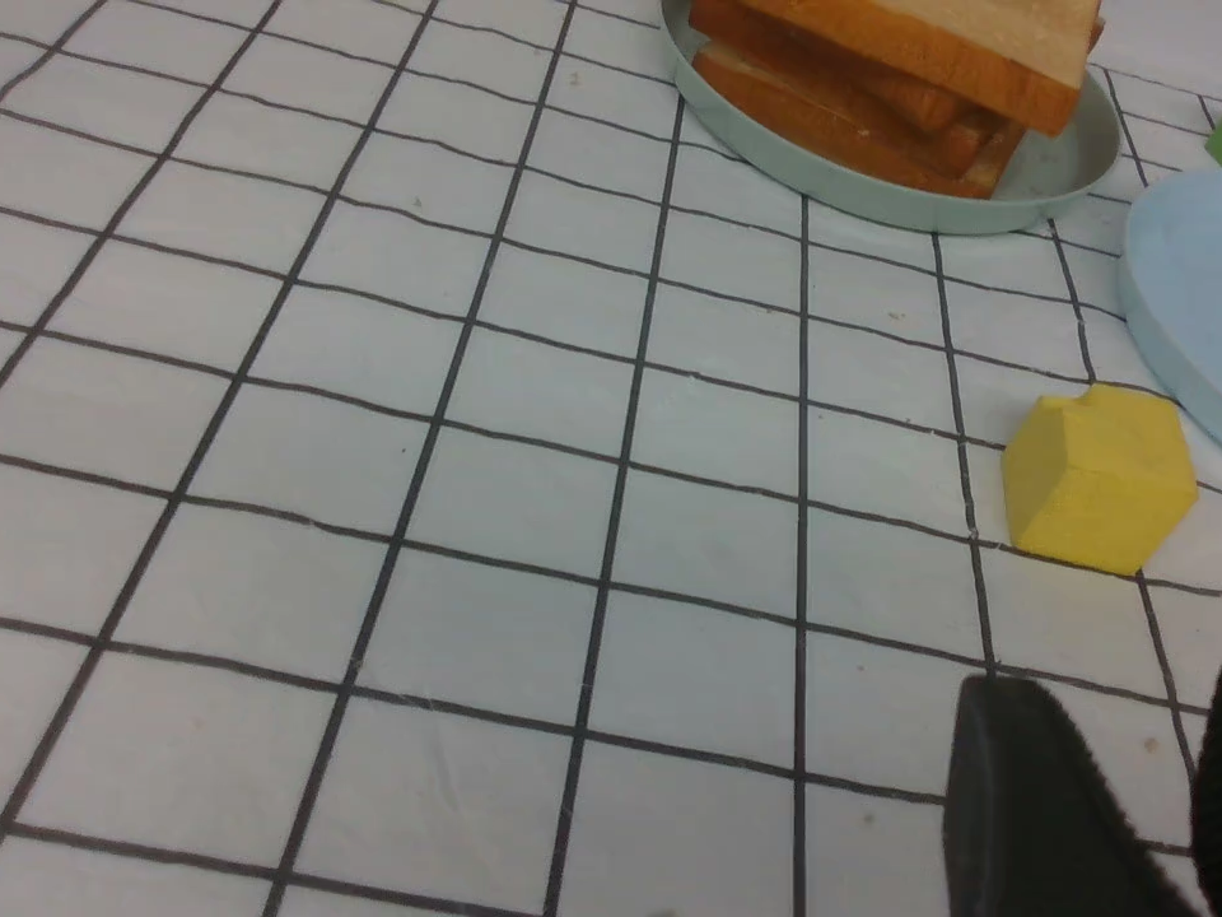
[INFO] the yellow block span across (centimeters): 5.4
